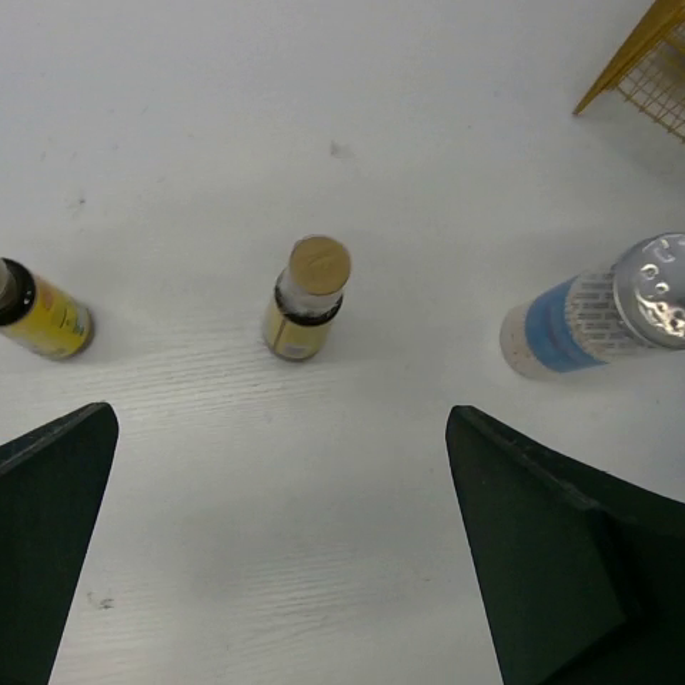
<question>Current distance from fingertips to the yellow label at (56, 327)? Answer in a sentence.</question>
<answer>The straight-line distance between the gripper tips and the yellow label at (56, 327) is 21.8 cm.</answer>
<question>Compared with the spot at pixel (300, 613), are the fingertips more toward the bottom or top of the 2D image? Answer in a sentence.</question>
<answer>The fingertips are closer to the top edge than the spot at pixel (300, 613).</answer>
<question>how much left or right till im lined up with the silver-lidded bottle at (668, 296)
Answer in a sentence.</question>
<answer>Compared with the fingertips, the silver-lidded bottle at (668, 296) sits off to the side by 18.1 cm to the right.</answer>
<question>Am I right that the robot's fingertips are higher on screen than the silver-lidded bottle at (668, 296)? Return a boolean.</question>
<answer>False.</answer>
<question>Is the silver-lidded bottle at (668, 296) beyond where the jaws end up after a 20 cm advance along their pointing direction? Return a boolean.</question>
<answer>false</answer>
